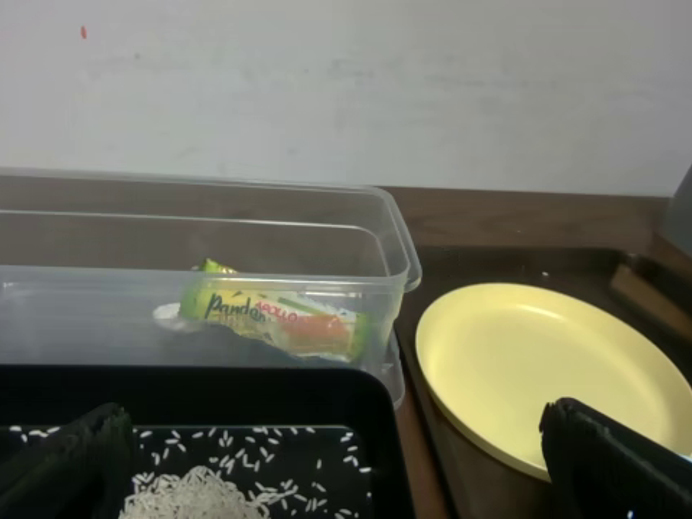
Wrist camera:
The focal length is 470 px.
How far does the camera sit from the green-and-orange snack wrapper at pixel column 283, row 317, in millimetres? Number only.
262
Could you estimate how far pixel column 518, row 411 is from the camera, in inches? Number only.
12.2
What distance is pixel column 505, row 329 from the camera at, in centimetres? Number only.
37.8
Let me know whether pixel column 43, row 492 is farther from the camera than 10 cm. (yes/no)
No.
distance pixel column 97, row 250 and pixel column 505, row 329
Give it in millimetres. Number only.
329
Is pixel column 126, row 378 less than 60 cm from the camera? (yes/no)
Yes.
